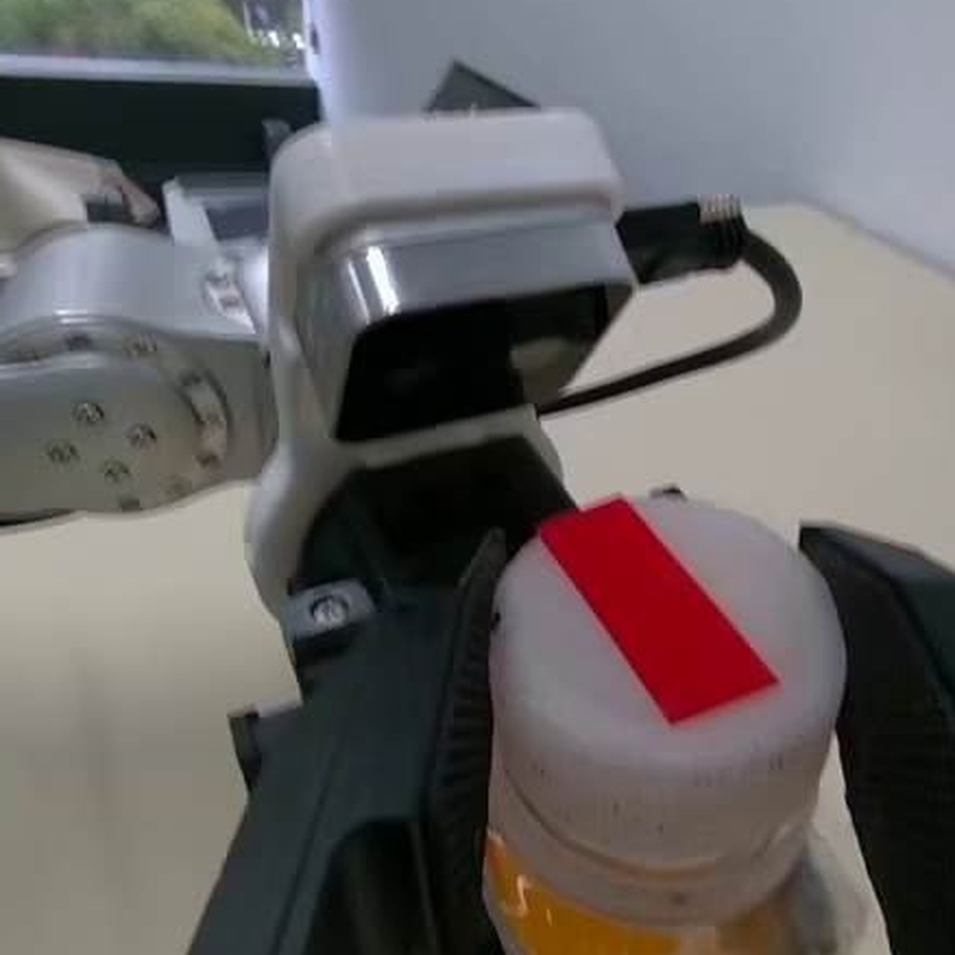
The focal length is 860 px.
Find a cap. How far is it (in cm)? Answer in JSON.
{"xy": [661, 657], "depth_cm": 8.8}
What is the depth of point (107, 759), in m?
0.275
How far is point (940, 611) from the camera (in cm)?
7.4
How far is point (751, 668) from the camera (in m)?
0.086
